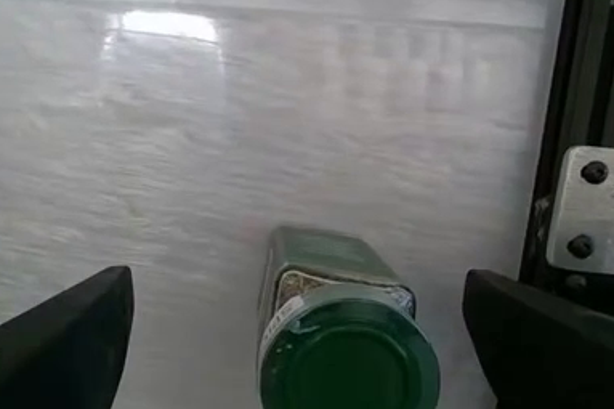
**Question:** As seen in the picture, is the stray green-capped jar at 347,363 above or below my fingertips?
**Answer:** below

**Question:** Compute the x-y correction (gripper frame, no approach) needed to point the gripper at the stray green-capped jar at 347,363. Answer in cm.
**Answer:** 1.3cm right, 2.5cm down

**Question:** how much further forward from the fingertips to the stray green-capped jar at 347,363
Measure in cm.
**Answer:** 0.8cm

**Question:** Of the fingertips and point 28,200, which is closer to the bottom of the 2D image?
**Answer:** the fingertips

